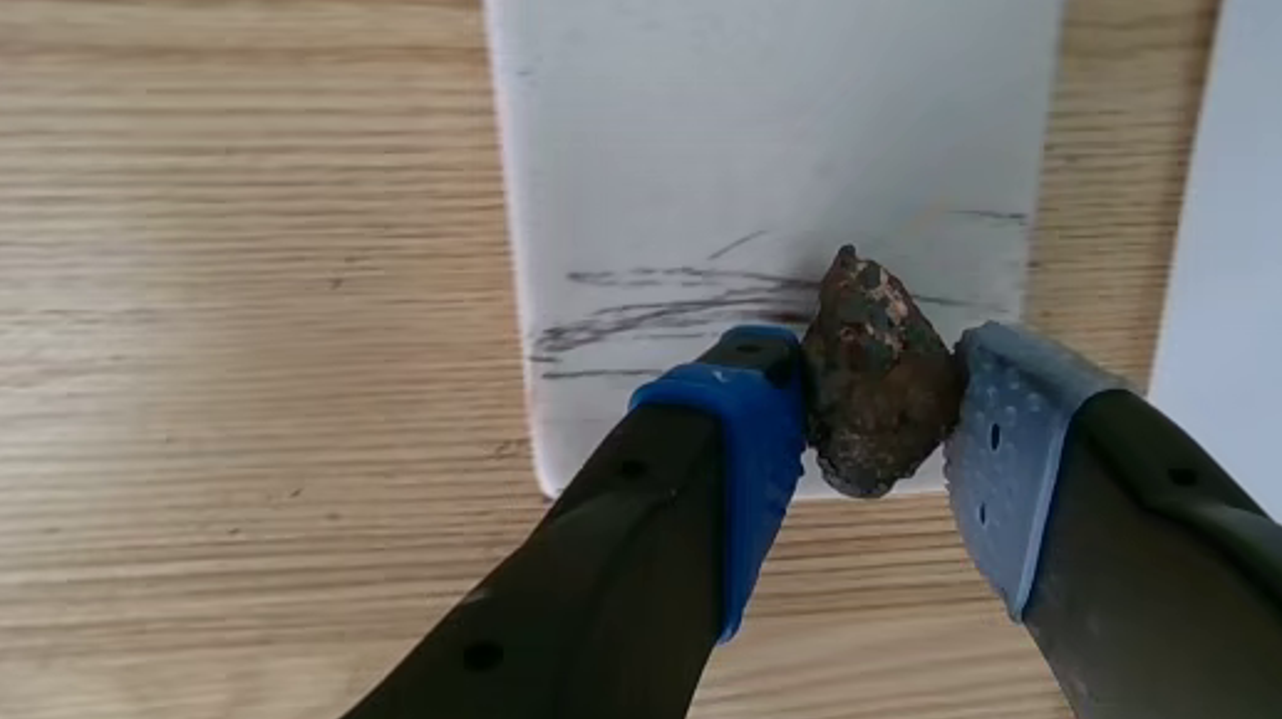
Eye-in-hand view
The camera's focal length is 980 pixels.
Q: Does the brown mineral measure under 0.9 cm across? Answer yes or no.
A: no
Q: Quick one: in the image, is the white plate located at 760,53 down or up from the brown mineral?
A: up
